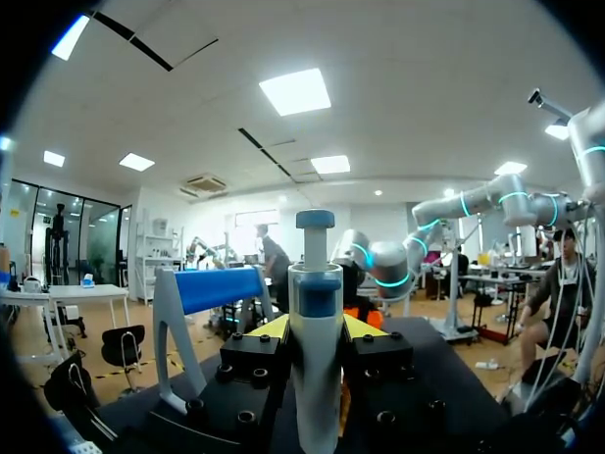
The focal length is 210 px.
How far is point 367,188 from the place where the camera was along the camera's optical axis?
14.548 feet

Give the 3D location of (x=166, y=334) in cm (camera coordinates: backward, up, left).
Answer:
(-24.6, -16.6, 22.1)

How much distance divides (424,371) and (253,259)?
606.2 cm

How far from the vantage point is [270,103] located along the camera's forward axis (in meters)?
1.946

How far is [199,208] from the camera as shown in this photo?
542.4cm

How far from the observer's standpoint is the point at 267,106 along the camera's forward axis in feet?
6.533

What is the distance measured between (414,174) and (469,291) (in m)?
3.471

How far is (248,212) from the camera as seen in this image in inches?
248.00

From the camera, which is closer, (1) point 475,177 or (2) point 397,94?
(2) point 397,94

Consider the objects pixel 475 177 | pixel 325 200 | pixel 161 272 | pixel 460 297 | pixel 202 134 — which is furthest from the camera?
pixel 325 200

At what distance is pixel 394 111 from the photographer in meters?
1.961

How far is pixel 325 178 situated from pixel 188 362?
163.94 inches

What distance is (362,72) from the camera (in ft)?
4.769

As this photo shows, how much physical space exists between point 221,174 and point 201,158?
0.739 metres

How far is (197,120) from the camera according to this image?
6.692 feet

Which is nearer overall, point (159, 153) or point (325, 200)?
point (159, 153)

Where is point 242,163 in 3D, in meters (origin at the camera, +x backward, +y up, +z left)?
(-3.341, 1.090, 1.024)

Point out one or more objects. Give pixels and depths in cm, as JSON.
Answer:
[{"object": "pipette", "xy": [317, 346], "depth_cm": 8.1}]
